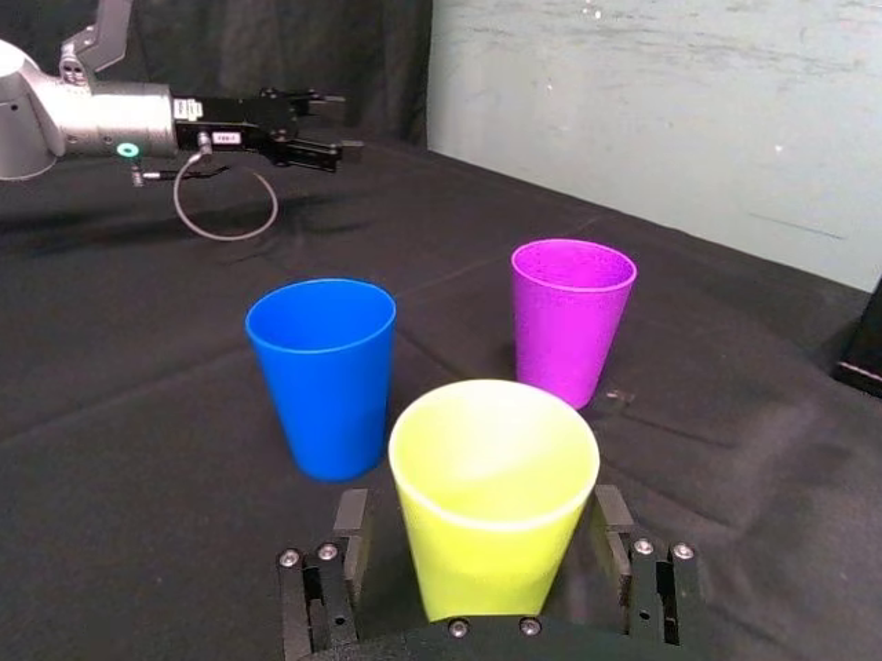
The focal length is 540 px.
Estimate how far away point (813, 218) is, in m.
0.677
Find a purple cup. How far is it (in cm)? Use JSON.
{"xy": [580, 296], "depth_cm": 25.5}
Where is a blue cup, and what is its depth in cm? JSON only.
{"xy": [320, 333], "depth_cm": 27.2}
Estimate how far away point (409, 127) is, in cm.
105.0
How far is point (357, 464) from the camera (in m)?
0.256
